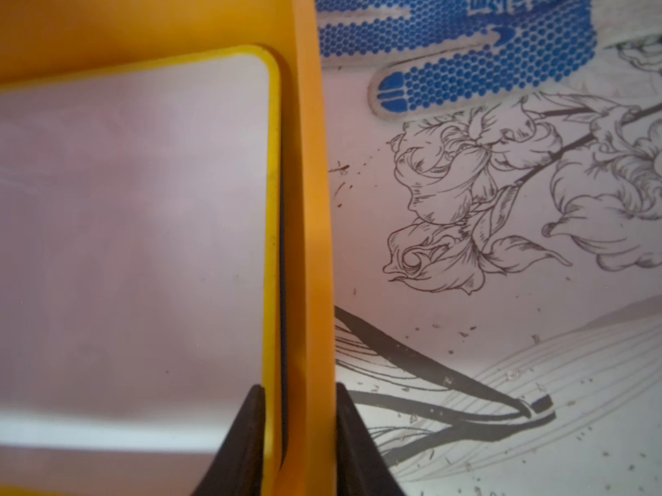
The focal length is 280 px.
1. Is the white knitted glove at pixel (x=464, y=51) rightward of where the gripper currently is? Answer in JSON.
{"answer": true}
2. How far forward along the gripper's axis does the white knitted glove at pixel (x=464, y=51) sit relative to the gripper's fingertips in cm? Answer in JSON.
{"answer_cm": 11.8}
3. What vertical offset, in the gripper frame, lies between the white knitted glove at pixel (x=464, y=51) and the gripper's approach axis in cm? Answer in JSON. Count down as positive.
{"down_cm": -10.7}
